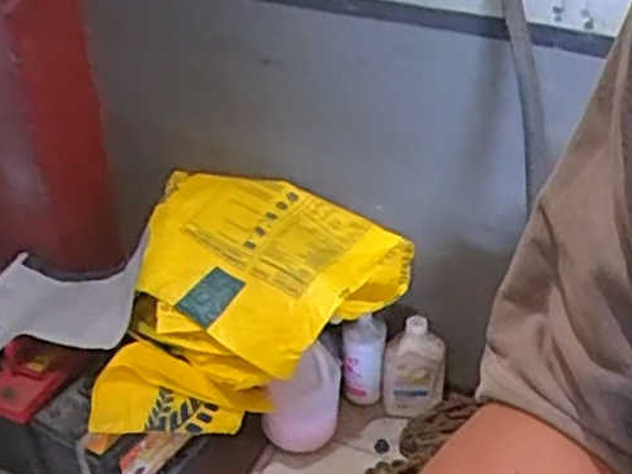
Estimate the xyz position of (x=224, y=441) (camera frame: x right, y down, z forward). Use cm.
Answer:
(-16.3, 36.6, 147.4)

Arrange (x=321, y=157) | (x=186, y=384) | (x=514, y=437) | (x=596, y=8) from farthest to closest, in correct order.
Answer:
(x=321, y=157)
(x=186, y=384)
(x=596, y=8)
(x=514, y=437)

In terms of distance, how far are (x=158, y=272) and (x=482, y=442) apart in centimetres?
121.9

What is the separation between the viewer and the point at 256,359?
1.347 m

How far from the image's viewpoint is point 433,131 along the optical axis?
1.431 meters

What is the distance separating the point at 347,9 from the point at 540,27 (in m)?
0.295

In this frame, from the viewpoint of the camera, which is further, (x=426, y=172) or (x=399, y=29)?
(x=426, y=172)

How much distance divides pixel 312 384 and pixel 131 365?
1.158ft

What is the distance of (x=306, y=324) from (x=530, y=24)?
59.1cm

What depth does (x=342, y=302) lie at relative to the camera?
137.6 centimetres

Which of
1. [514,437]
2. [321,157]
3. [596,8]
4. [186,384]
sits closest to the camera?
[514,437]

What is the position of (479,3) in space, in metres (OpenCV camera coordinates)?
(0.255, -0.364, 1.264)

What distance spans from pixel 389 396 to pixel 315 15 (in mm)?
726

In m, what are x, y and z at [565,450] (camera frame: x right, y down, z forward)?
(0.093, 0.080, 0.302)

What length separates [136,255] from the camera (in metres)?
1.568

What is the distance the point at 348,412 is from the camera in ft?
5.123

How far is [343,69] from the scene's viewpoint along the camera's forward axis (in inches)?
53.89

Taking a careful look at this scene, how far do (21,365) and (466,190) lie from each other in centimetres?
84.9

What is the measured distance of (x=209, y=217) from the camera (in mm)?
1544

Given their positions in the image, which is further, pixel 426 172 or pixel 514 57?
pixel 426 172

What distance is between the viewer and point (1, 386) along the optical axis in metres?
1.461

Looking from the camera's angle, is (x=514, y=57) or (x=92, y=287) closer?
(x=514, y=57)

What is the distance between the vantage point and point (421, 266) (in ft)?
5.127
